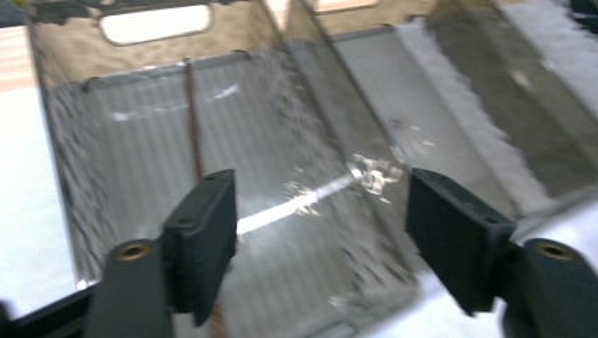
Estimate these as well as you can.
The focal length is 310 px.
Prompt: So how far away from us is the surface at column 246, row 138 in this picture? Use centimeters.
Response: Approximately 26.7 cm.

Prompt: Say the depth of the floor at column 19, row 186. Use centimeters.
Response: 21.5 cm, roughly.

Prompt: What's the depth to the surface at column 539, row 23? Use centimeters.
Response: Estimated at 39.6 cm.

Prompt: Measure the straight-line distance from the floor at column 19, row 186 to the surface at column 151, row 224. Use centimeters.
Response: Roughly 9.5 cm in a straight line.

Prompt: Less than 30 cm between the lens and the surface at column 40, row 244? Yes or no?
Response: yes

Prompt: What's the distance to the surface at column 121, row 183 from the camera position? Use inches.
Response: It's roughly 9.1 in from the lens.

